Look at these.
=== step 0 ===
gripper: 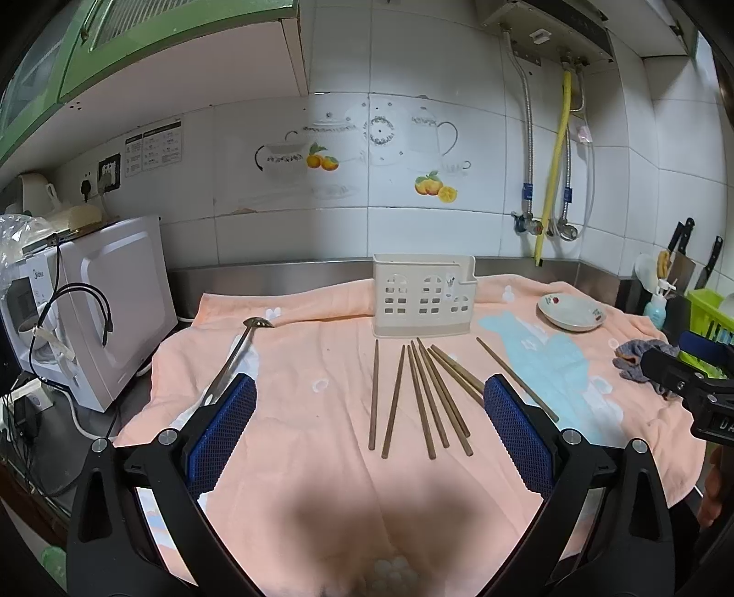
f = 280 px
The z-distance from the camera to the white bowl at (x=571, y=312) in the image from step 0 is 576 mm.
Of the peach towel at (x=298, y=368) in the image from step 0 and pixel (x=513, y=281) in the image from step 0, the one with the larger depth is pixel (x=513, y=281) in the image from step 0.
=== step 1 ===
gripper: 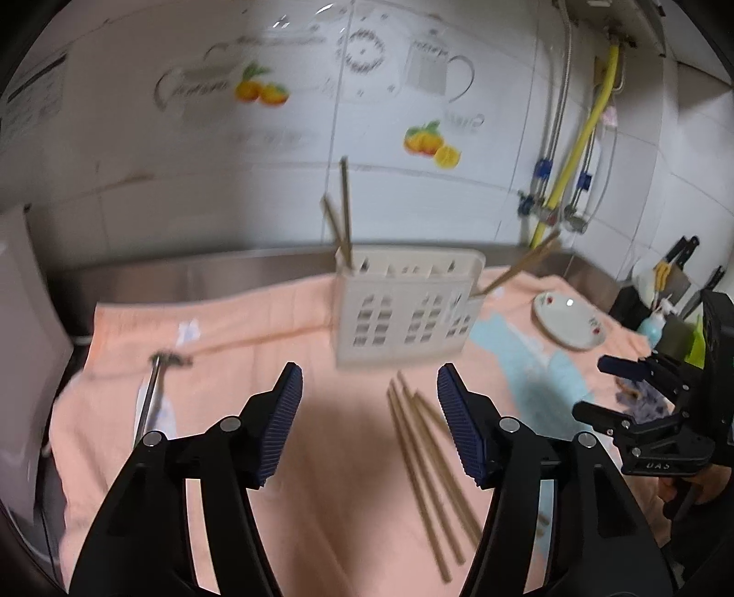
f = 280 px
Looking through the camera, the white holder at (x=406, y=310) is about 309 mm away.
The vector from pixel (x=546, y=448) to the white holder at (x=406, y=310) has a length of 250 mm.
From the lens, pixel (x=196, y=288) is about 332 mm away.
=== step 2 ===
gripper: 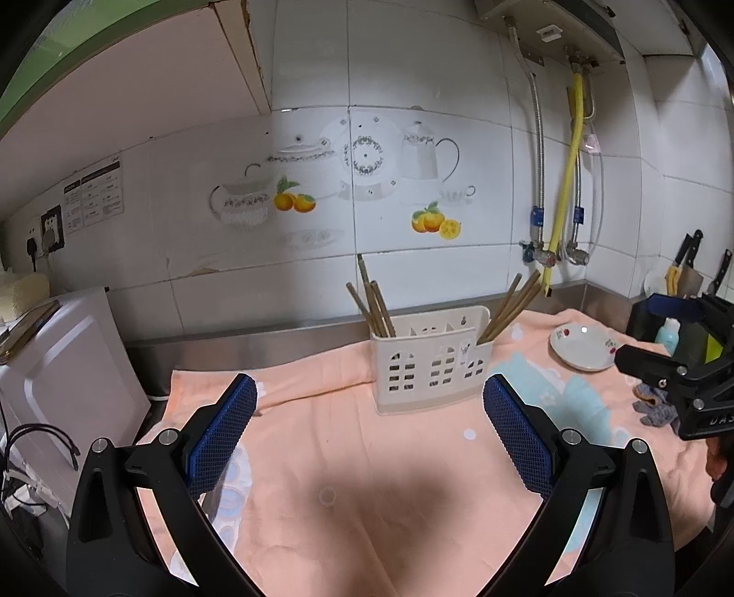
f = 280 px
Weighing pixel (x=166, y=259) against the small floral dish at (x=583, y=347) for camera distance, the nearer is pixel (x=166, y=259).
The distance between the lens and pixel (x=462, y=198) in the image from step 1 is 428 mm.
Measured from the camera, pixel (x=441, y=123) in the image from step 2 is 418 mm away.
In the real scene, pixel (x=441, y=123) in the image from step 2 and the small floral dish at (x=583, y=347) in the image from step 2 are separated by 567 mm, point to point.
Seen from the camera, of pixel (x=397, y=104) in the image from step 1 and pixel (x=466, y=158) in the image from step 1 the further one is pixel (x=466, y=158) in the image from step 1.
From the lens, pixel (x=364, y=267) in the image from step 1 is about 332 mm away.
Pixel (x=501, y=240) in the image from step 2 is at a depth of 528 mm.
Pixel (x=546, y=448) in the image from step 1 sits 61 mm from the camera.
